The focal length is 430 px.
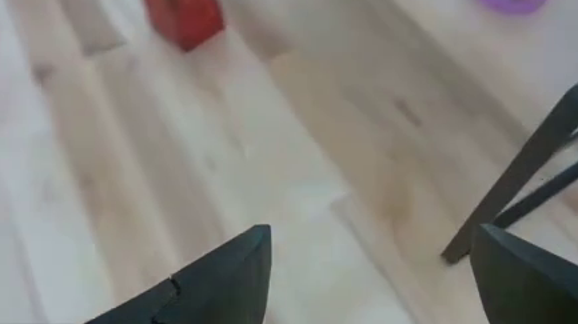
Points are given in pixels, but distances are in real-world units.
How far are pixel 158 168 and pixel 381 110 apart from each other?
0.605 ft

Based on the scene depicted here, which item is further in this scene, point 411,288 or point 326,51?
point 326,51

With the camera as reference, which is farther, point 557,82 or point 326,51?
point 326,51

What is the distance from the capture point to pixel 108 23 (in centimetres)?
42.7

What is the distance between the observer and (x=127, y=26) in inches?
16.73

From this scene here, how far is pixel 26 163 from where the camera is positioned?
1.153ft

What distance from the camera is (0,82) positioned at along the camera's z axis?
39.5 centimetres

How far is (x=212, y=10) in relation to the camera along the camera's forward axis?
1.293 ft

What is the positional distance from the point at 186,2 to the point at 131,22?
80 millimetres

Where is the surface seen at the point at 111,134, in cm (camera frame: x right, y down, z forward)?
(-14.1, -2.2, 36.1)

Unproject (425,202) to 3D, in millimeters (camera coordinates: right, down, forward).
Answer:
(102, 30, 315)

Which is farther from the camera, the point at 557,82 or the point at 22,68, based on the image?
the point at 22,68

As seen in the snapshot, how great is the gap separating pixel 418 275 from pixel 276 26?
10.34 inches

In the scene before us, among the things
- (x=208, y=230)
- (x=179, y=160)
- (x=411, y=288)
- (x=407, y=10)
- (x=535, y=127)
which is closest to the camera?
(x=535, y=127)

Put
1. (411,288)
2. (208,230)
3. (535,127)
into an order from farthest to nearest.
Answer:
(208,230) > (411,288) > (535,127)

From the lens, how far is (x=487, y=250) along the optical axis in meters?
0.093

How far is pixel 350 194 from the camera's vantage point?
32.2 cm

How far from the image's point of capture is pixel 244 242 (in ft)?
0.311

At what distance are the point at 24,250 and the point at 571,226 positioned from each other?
0.390 meters

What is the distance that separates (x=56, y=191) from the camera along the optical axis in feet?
1.107

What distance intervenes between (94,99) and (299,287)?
0.776ft

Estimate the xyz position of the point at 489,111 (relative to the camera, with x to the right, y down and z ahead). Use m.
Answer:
(0.090, -0.023, 0.186)
